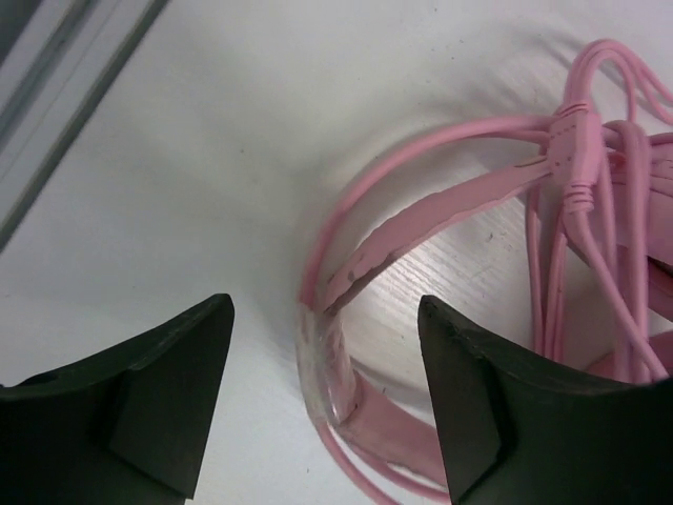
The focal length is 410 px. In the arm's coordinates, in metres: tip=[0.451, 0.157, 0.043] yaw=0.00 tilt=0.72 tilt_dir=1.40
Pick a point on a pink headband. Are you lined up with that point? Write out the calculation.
Pink headband: at (608, 163)
Where the gripper would land, going straight down: (314, 280)
Error right in the image ≈ 0.106 m
Error up in the image ≈ 0.050 m
Image right, in the arm's axes = (cos(yaw), sin(yaw)) = (cos(0.00), sin(0.00)) = (1.000, 0.000)
Image up, in the arm's axes = (-sin(yaw), cos(yaw)) = (0.000, 1.000)
Move = error right × image right + error up × image up = 0.106 × (1.000, 0.000) + 0.050 × (0.000, 1.000) = (0.106, 0.050) m
Goal = tip + move = (0.451, 0.157) + (0.106, 0.050) = (0.557, 0.207) m
Length of the move = √(0.106² + 0.050²) = 0.117 m
Lined up (within 0.02 m)? 0.117 ≥ 0.02, so no
